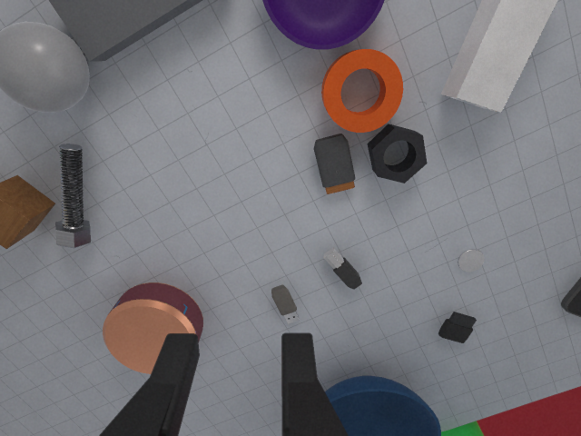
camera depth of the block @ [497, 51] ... 9.8 inches
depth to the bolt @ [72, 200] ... 11.9 inches
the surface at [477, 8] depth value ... 10.4 inches
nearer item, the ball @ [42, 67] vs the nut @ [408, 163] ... the ball
